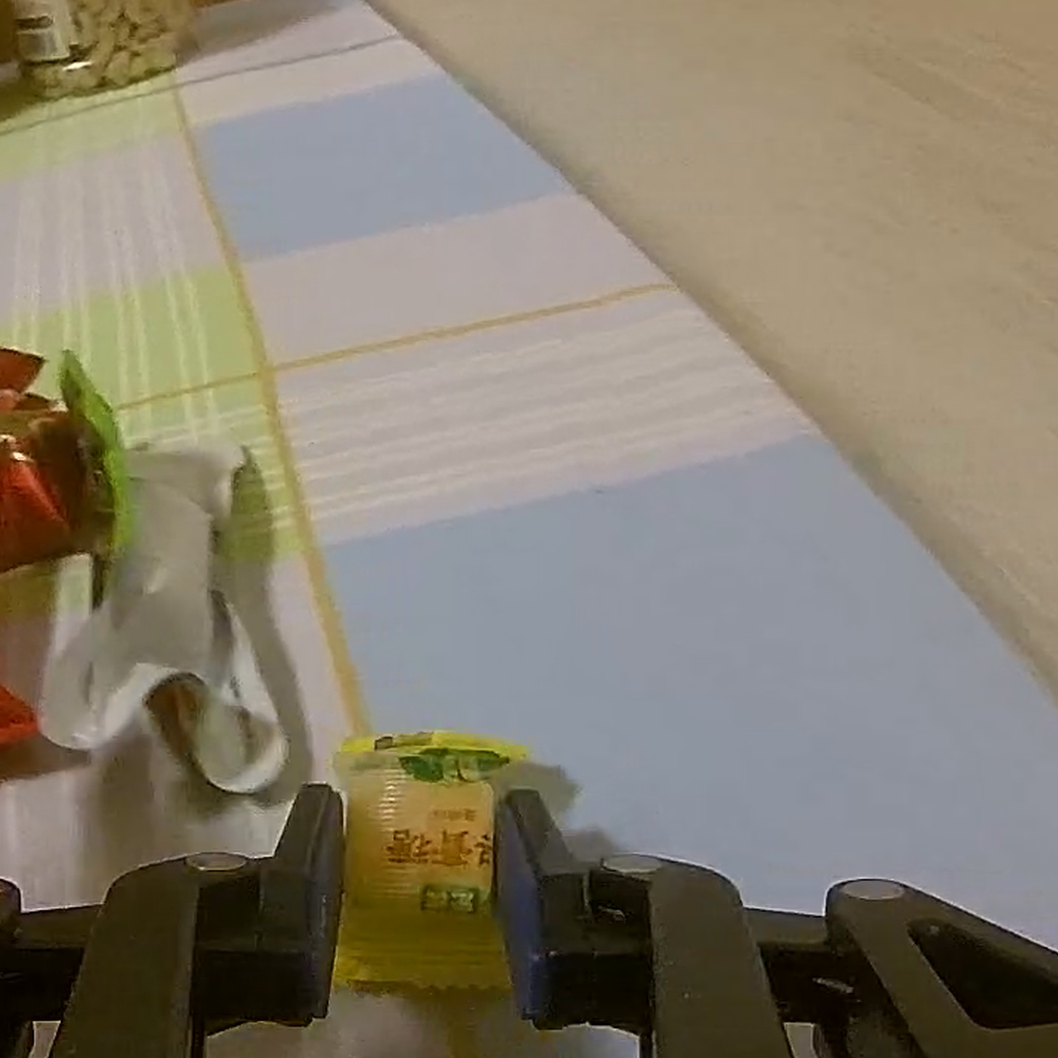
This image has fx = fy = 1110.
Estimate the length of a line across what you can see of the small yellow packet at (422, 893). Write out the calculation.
Actual size ≈ 3.6 cm
Endpoints: (416, 993), (433, 731)
Apparent size = sqrt((433 - 416)^2 + (993 - 731)^2) = 263 px
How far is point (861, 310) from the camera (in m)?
0.223
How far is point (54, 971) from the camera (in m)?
0.082
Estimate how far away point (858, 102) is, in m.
0.198
